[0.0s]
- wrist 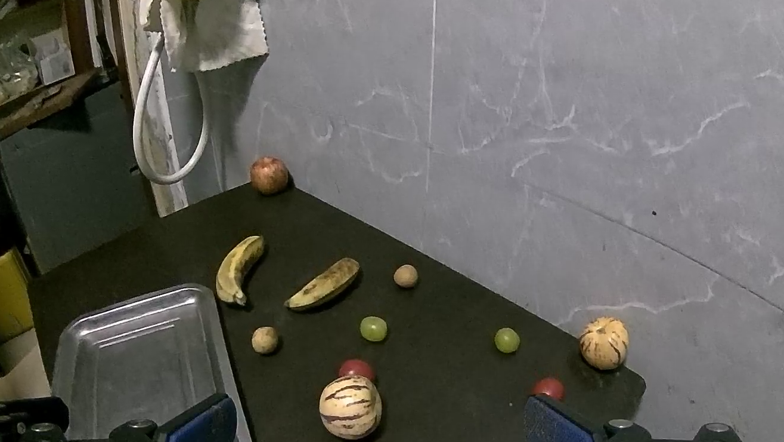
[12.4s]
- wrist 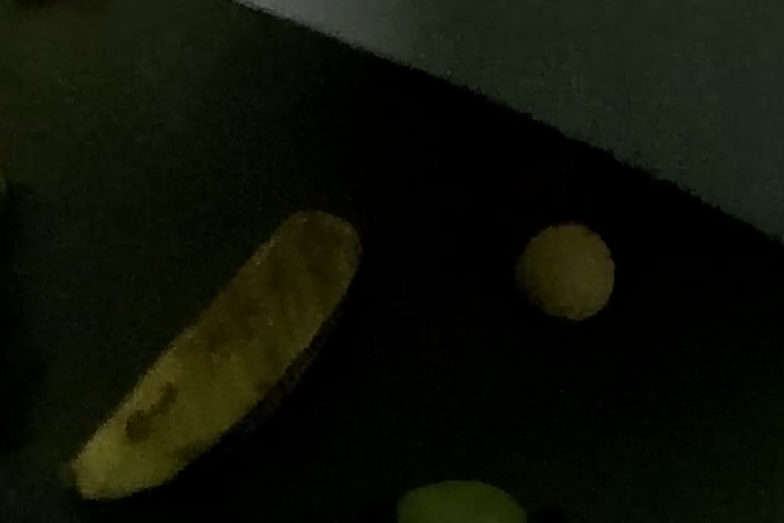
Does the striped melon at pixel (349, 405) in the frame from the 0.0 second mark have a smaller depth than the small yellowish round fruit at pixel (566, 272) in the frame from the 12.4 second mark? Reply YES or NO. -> NO
